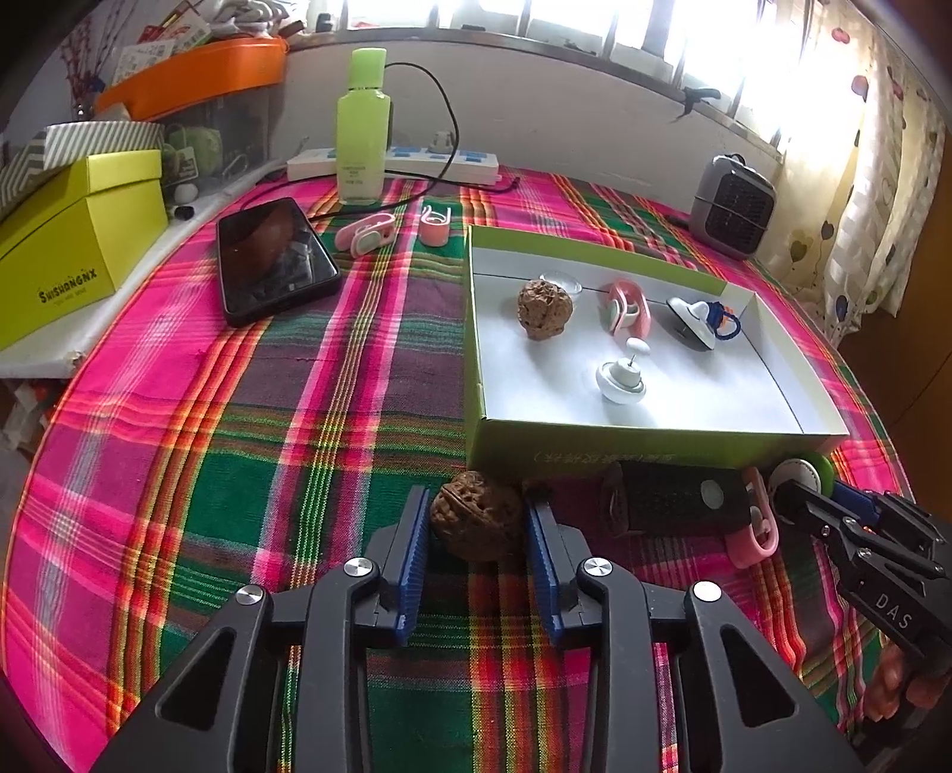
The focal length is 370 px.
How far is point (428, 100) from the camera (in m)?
0.419
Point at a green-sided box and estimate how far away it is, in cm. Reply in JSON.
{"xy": [742, 404], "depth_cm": 18.9}
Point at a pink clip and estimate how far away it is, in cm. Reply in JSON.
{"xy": [372, 232], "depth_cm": 22.1}
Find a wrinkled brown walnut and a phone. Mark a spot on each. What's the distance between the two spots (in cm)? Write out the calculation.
Wrinkled brown walnut: pixel (474, 514), depth ≈ 10.3 cm
Phone: pixel (275, 264), depth ≈ 19.7 cm
Difference in the image plane ≈ 17.6 cm
Depth difference = 19.7 - 10.3 = 9.4 cm
Straight-line distance = √(difference in the image plane² + depth difference²) = √(17.6² + 9.4²) = 20.0 cm
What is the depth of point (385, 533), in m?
0.092
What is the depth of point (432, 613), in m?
0.104
